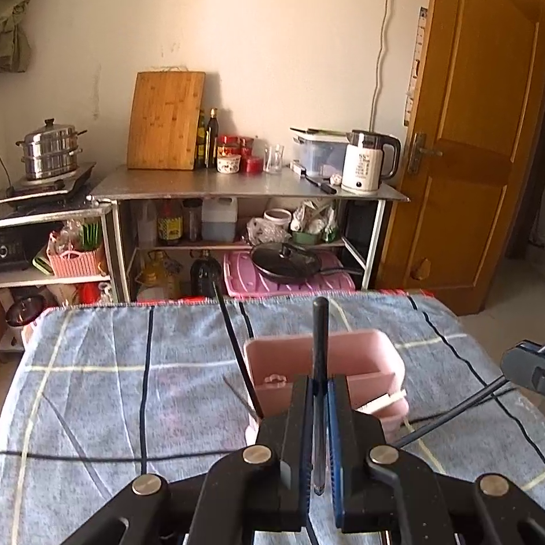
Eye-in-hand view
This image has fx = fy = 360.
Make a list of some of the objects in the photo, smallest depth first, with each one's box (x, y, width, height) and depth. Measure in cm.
- pink plastic basket: [244, 330, 165, 114]; 38.7 cm
- pink plastic basket: [48, 245, 58, 33]; 105.7 cm
- white electric kettle: [341, 130, 61, 64]; 124.4 cm
- wooden cutting board: [127, 71, 78, 99]; 126.6 cm
- dark glass bottle: [205, 108, 14, 60]; 137.7 cm
- dark glass bottle: [193, 110, 14, 60]; 142.3 cm
- clear plastic storage box: [294, 134, 55, 45]; 142.8 cm
- black frying pan: [251, 242, 101, 42]; 144.4 cm
- pink tray: [223, 251, 132, 46]; 146.3 cm

